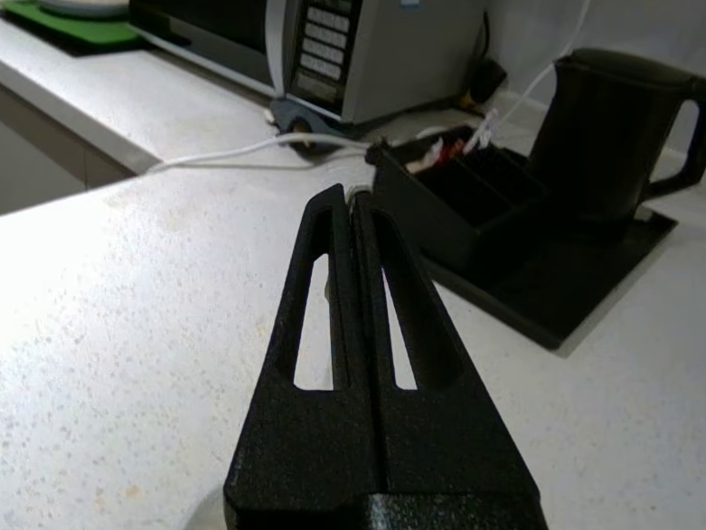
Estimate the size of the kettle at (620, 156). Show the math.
Real span ≈ 18.9 cm
Opposite edges: (600, 232), (648, 59)
Apparent span = √((648 - 600)² + (232 - 59)²) = 180 px
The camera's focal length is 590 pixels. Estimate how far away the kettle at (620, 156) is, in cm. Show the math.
Depth = focal length · real span / apparent span = 590 · 18.9 / 180 = 62.0 cm
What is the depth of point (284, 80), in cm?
80.0
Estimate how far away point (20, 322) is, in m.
0.426
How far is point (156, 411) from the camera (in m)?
0.379
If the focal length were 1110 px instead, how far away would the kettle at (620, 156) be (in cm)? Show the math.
Depth = focal length · real span / apparent span = 1110 · 18.9 / 180 = 116.5 cm
